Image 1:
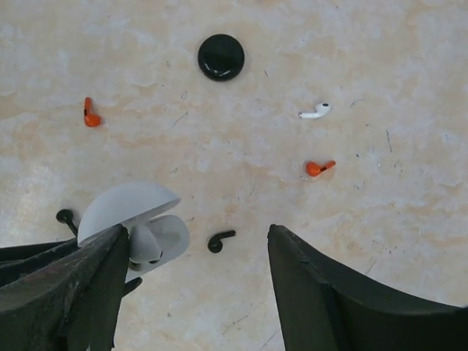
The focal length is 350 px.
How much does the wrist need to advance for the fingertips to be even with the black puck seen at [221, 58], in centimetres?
24.9 centimetres.
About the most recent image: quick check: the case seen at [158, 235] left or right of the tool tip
Left.
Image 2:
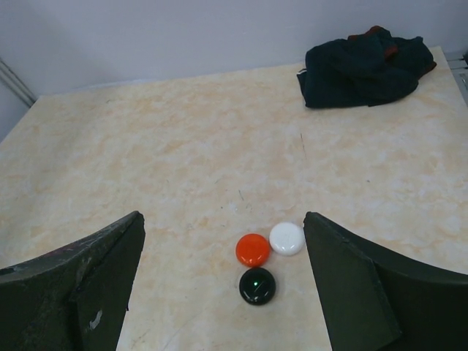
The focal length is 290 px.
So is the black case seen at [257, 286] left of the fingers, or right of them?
Right.
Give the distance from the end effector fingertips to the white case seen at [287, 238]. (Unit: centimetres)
27.2 centimetres.
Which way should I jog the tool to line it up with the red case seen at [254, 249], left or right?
Right.
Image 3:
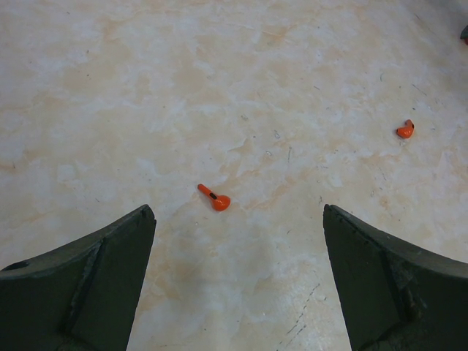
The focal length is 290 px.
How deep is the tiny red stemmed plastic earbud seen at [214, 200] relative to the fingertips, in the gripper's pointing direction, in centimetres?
6.1 centimetres.
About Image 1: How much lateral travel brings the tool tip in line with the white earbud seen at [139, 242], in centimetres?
Left: 2.6 centimetres.
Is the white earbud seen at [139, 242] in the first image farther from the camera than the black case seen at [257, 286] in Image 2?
No.
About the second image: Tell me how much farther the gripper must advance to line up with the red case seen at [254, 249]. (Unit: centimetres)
10.1 centimetres.
